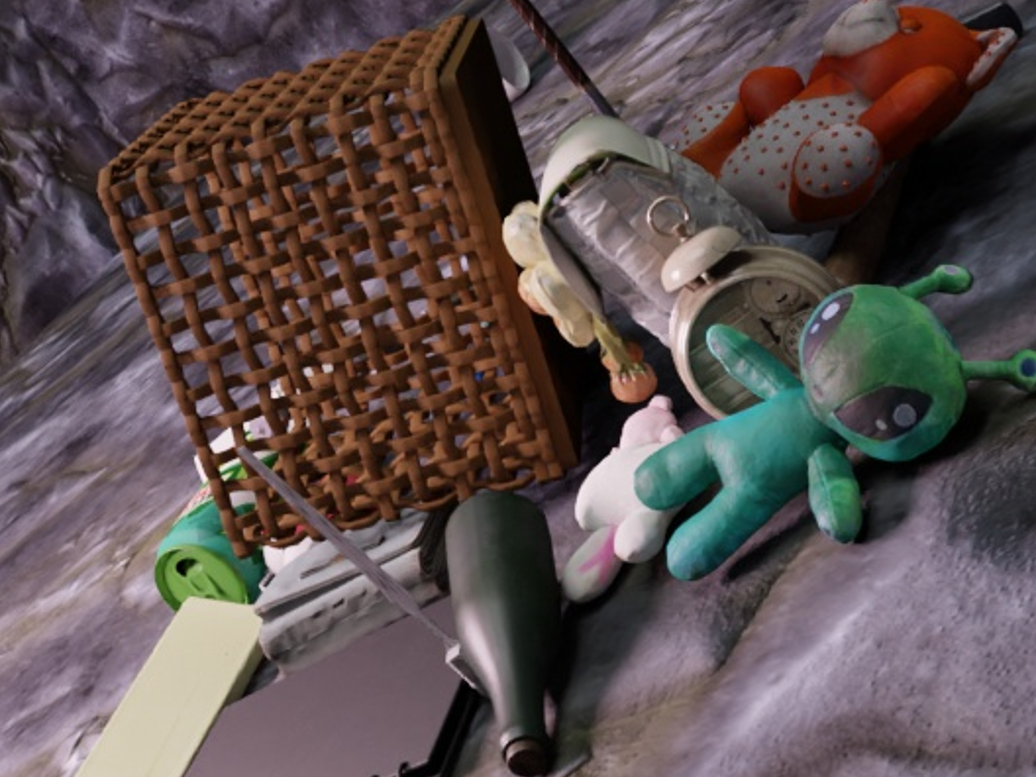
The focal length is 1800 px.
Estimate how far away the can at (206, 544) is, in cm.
129.7
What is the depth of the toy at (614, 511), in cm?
93.6
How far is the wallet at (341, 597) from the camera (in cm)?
110.0
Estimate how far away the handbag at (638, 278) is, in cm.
98.8
